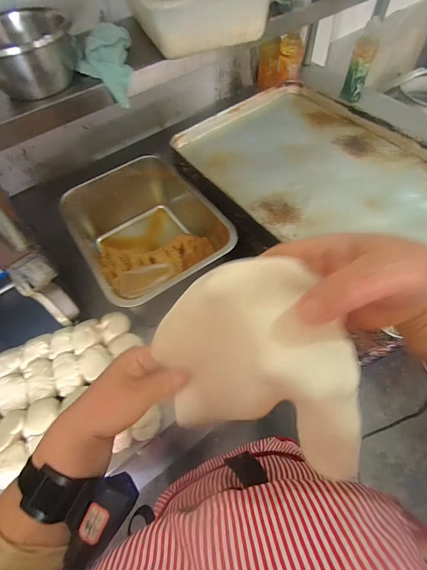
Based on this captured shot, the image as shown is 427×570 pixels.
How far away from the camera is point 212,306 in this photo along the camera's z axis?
18.7cm

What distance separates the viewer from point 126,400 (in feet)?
0.85

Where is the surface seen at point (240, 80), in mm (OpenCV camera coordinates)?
(100, -759, 1068)

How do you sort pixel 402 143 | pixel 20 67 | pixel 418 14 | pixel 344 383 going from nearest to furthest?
pixel 344 383 → pixel 20 67 → pixel 402 143 → pixel 418 14

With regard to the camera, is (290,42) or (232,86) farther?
(232,86)

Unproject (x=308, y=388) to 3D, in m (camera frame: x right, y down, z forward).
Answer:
(0.055, 0.060, 0.167)

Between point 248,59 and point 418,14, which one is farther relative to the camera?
point 418,14

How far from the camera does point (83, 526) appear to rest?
247mm

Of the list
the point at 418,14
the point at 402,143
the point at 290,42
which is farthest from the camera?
the point at 418,14

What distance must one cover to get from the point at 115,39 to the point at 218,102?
0.57 metres

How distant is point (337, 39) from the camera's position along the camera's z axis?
3.902 feet

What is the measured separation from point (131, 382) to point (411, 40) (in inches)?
82.41

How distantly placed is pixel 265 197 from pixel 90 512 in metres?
0.53

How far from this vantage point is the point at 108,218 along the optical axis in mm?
707

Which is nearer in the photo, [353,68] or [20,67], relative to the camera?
[20,67]

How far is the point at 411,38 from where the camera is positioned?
145.8 cm

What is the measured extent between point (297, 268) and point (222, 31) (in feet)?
2.05

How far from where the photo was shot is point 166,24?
0.54 m

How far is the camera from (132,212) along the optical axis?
745 mm

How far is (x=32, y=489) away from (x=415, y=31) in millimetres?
2210

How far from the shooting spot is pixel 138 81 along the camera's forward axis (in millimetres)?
588

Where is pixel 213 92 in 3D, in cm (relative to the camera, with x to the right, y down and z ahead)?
(0.1, -69.2, 103.7)

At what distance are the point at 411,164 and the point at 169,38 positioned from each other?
53.8 cm
